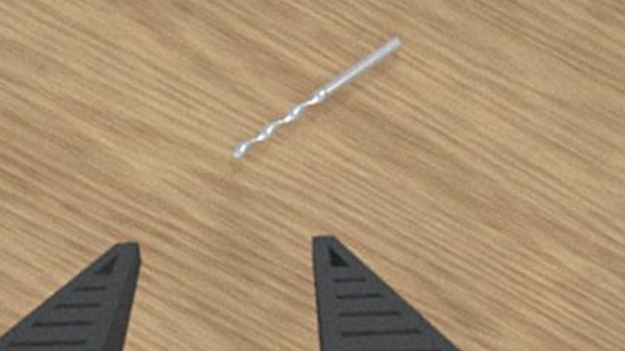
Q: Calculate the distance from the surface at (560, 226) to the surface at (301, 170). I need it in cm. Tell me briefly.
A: The surface at (560, 226) and the surface at (301, 170) are 9.4 centimetres apart.
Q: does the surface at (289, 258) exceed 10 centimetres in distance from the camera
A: yes
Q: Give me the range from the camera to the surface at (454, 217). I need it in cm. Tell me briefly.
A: The camera sees the surface at (454, 217) at a depth of 22.2 centimetres.
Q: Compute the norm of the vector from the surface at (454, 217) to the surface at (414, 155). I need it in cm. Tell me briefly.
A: The straight-line distance between the surface at (454, 217) and the surface at (414, 155) is 2.6 centimetres.
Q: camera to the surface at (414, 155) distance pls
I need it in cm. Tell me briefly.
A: The surface at (414, 155) sits 22.0 centimetres from the camera.
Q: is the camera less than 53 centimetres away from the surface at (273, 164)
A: yes
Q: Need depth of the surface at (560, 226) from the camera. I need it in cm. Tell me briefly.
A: Seen from the camera, the surface at (560, 226) lies at a depth of 22.7 centimetres.
